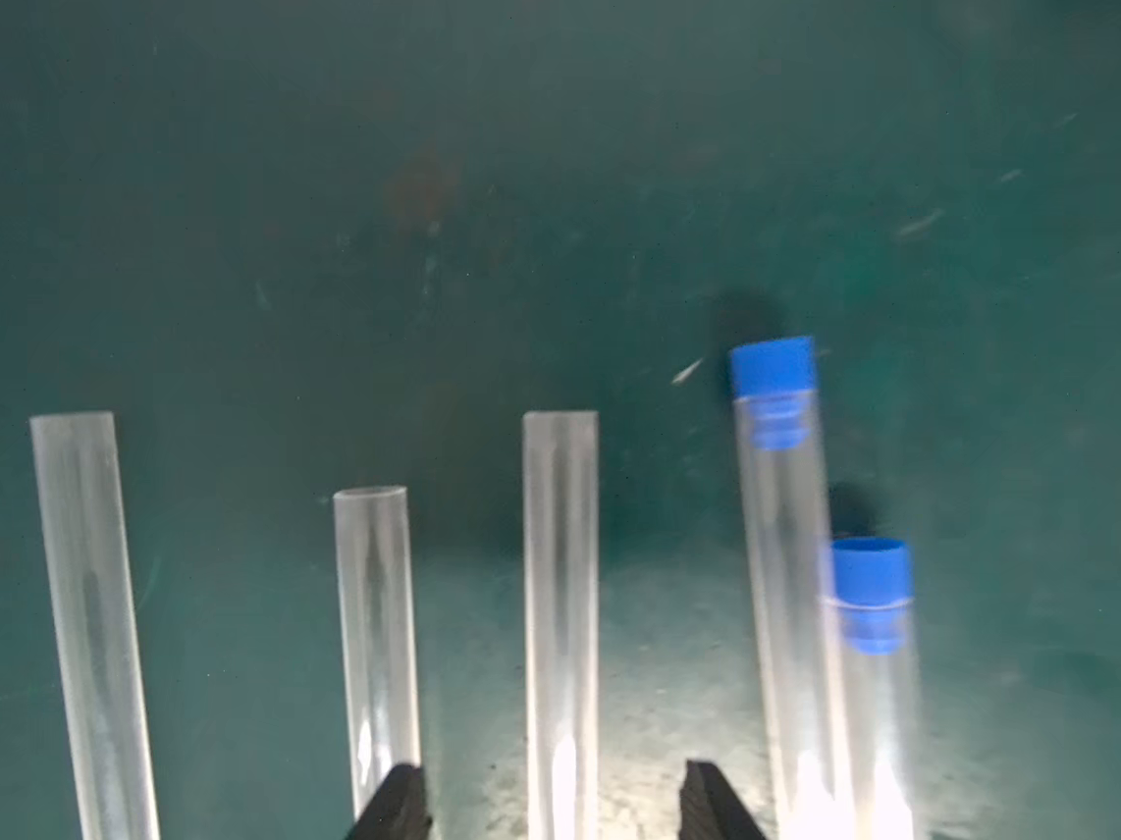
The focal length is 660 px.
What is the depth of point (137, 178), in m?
0.147
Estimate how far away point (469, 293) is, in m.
0.143
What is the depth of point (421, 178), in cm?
14.3
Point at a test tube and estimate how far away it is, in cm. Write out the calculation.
Pixel: (74, 441)
Edge pixels: (68, 736), (146, 727)
Size in the image = √((146 - 68)² + (736 - 727)²) = 79 px
True size ≈ 1.9 cm
Distance from the camera = focal length · true size / size in the image = 660 · 1.9 / 79 = 15.9 cm
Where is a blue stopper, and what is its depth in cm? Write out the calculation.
Pixel: (872, 559)
Edge pixels: (872, 538), (872, 654)
Size in the image = 654 - 538 = 116 px
True size ≈ 2.4 cm
Distance from the camera = focal length · true size / size in the image = 660 · 2.4 / 116 = 13.7 cm
